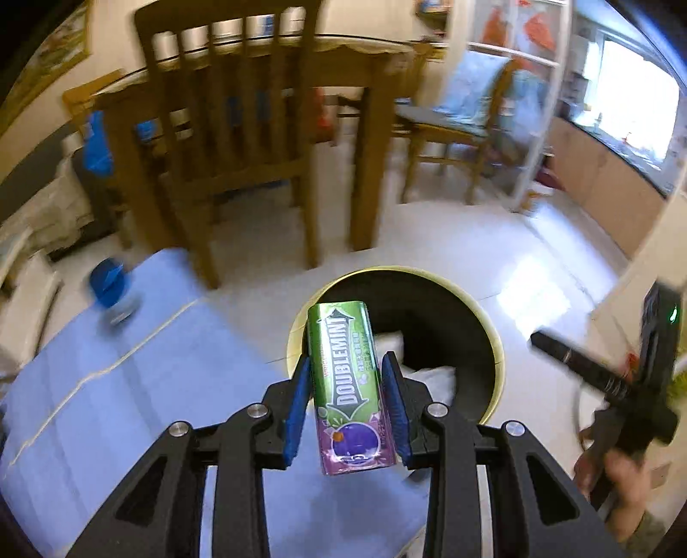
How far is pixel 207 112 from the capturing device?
1.442 ft

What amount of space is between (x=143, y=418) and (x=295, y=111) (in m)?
0.677

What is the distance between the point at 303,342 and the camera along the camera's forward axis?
0.904ft

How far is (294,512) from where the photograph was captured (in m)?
0.146

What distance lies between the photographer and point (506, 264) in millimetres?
1051

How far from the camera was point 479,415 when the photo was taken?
0.803ft

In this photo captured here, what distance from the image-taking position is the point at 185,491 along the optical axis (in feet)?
0.148

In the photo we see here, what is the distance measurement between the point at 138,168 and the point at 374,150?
2.248ft

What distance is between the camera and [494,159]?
4.638ft

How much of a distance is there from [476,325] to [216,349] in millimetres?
316

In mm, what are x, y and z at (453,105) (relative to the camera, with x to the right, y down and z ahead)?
(634, -1117, 1142)

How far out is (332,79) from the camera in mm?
494

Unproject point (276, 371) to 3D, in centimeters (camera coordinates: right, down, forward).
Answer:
(-6.1, 6.7, 22.3)

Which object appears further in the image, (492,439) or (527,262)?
(527,262)

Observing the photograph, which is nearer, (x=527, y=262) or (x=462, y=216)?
(x=527, y=262)

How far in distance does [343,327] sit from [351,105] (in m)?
1.701

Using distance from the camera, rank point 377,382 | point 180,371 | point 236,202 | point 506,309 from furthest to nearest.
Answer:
point 236,202
point 506,309
point 180,371
point 377,382

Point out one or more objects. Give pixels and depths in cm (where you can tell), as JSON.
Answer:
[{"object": "wooden chair", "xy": [239, 142], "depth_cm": 55.0}, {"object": "blue cloth table", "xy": [129, 386], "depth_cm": 19.2}, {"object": "blue-lidded jar", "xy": [108, 288]}]
